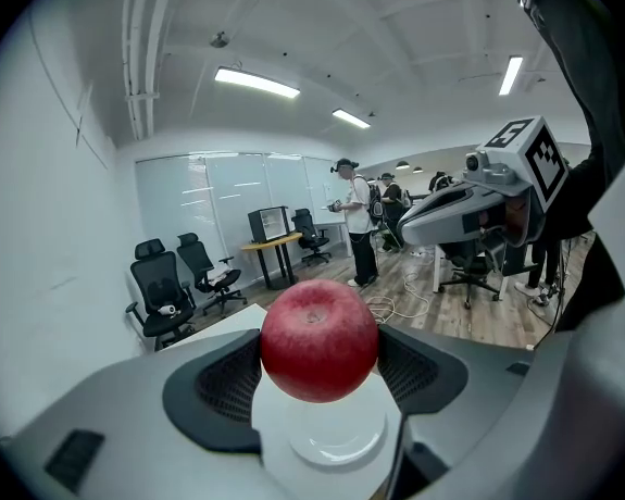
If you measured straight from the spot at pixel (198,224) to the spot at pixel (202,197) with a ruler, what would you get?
0.43 m
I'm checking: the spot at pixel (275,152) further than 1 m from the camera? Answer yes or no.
yes
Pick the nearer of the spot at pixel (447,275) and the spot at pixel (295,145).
the spot at pixel (447,275)
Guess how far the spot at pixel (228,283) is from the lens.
1.98 m
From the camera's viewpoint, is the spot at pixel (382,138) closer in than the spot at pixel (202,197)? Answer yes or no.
no
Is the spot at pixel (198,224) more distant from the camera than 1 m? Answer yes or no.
yes
